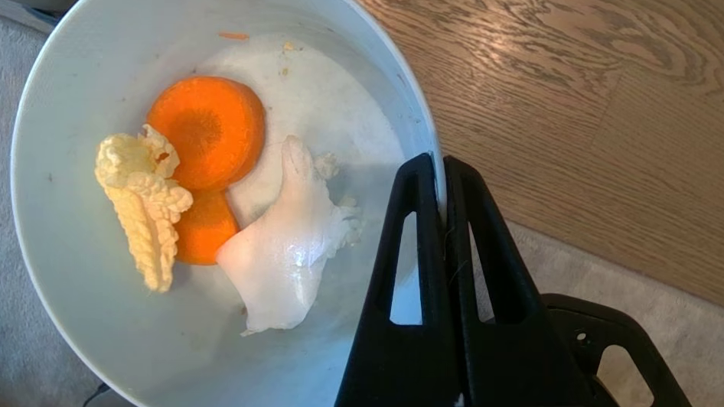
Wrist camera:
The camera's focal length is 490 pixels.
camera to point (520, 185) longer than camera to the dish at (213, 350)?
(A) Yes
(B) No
(A)
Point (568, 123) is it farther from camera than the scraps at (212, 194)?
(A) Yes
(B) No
(A)
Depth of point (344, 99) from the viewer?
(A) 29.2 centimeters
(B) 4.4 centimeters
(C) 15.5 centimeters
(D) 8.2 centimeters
(C)
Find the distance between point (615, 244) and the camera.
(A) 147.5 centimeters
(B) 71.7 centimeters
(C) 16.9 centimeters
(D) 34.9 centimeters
(B)
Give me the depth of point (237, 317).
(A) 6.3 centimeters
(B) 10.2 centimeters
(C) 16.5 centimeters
(C)
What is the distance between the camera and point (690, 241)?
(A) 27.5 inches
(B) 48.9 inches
(A)
